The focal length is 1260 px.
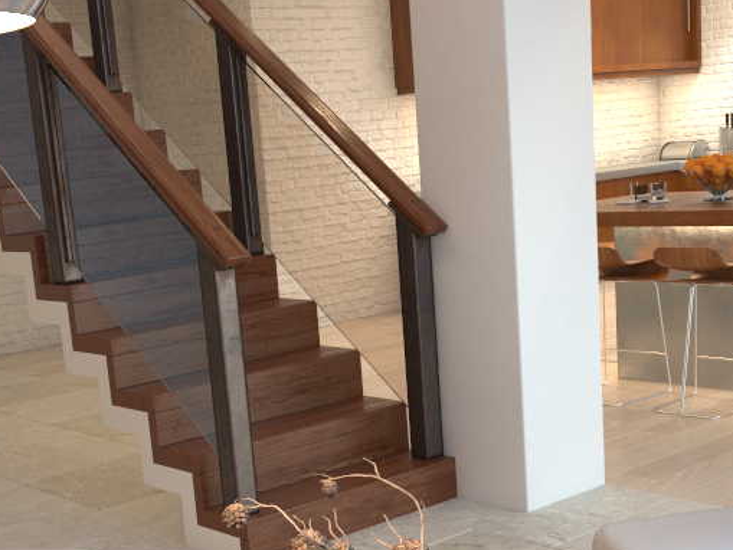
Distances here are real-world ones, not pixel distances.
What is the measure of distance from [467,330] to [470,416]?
326 mm

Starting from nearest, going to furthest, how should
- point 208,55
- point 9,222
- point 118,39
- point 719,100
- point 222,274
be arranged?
1. point 222,274
2. point 9,222
3. point 208,55
4. point 118,39
5. point 719,100

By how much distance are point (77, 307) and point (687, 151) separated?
805 cm

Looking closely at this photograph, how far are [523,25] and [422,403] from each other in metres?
1.39

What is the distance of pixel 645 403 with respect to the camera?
6135 mm

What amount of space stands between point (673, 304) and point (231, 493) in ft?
10.2

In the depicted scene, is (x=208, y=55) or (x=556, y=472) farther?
(x=208, y=55)

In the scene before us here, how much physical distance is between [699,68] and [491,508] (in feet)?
26.5

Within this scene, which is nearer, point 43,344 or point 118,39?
point 118,39

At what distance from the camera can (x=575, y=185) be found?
4622mm

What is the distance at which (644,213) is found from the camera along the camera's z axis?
19.9 ft

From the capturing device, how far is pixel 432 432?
475 cm

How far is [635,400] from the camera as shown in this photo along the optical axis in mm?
6200

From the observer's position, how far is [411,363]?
4743mm

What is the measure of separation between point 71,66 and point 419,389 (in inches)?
68.1

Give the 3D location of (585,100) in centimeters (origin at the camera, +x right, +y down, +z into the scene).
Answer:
(77, -61, 464)

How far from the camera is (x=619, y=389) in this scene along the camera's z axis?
21.3ft

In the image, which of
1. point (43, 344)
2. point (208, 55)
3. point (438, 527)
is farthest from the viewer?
point (43, 344)

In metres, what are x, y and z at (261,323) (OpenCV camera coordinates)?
(-0.43, 0.20, 5.07)

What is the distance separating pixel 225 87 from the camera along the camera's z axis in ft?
17.6

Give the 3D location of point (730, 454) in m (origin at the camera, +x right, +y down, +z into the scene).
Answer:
(1.47, 0.73, 5.12)

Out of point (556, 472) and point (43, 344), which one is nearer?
point (556, 472)

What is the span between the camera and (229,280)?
161 inches
